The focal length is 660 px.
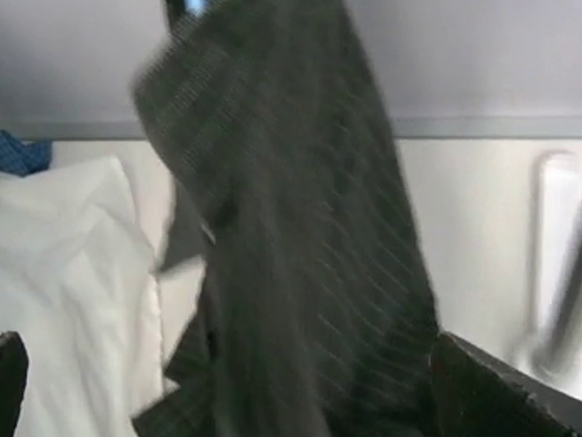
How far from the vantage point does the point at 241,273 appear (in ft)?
0.733

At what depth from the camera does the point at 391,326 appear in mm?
401

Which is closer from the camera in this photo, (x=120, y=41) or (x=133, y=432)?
(x=133, y=432)

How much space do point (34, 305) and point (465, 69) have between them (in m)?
0.434

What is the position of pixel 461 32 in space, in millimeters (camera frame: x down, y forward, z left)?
(-151, 556, -138)

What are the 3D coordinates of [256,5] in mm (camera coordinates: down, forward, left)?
(-58, 184, 10)

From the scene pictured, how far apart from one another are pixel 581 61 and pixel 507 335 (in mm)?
233

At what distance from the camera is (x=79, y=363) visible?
56.3cm

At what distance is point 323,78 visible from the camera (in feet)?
0.914

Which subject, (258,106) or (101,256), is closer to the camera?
(258,106)

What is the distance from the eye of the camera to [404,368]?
42.3cm

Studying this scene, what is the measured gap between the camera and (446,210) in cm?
59.2

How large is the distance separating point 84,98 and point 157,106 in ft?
1.880

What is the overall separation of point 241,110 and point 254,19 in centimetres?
2.5

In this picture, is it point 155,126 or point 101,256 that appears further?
point 101,256

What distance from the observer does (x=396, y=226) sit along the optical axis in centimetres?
38.3

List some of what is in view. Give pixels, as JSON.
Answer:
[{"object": "shirt", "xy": [293, 283]}]

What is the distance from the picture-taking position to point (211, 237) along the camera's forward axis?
0.207 metres
